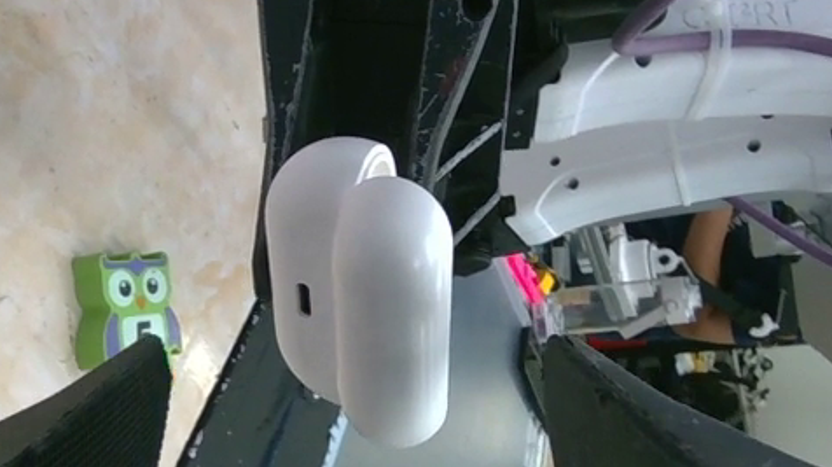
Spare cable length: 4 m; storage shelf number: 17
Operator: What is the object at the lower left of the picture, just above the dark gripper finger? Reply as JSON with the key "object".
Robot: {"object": "green owl block"}
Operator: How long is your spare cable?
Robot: 4 m
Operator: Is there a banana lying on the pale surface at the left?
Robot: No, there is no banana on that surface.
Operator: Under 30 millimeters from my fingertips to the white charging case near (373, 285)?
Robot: yep
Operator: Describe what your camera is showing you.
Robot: A glossy white case with an open lid is in the middle of the view, in front of black and white metal parts. On the left is a pale mottled surface with a small owl figure on it, and your dark gripper fingers show at the bottom corners. Behind, on the right, there is a cluttered area with machinery and purple cables.
